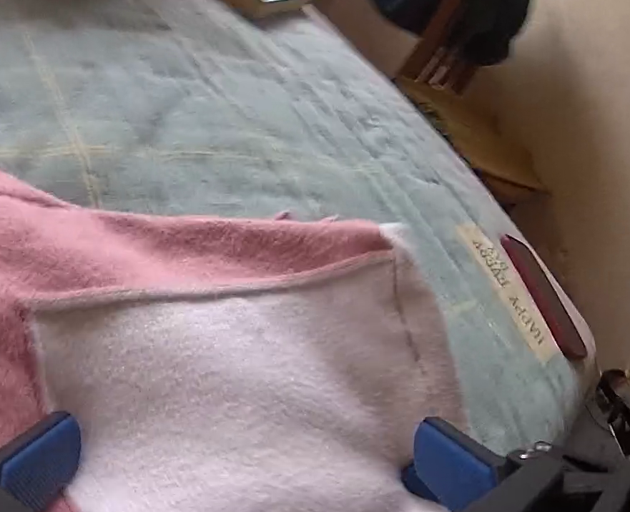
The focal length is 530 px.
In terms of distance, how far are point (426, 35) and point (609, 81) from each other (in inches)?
23.94

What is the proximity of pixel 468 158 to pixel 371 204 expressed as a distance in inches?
30.42

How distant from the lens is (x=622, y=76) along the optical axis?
1.320 m

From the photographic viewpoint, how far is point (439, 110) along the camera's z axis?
3.880 feet

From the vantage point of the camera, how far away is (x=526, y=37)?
4.905ft

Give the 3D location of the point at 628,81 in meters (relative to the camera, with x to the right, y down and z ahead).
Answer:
(0.927, -0.515, 1.308)

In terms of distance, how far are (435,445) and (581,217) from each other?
1516mm

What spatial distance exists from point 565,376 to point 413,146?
27.0 cm

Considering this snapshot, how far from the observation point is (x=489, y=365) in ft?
1.192

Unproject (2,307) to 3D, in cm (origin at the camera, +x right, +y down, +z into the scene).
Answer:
(-8.2, 1.3, 12.4)

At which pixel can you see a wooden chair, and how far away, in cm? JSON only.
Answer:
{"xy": [445, 54], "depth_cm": 129.8}

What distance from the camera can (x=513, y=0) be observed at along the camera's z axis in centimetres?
118.2

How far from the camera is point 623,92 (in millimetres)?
1324

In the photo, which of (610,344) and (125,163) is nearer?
(125,163)

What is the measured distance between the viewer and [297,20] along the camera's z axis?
649 millimetres

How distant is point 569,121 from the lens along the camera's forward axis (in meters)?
1.437

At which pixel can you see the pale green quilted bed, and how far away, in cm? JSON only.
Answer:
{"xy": [40, 99], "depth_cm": 23.3}

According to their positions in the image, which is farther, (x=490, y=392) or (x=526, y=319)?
(x=526, y=319)

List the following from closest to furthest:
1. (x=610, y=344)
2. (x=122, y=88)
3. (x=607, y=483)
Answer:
(x=607, y=483), (x=122, y=88), (x=610, y=344)
